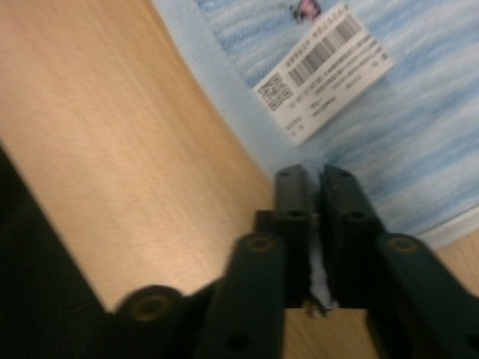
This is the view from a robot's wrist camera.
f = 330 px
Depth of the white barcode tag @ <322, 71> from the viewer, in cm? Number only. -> 12.1
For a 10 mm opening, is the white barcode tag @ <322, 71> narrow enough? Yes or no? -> No
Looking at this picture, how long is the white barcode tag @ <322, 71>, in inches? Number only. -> 1.9
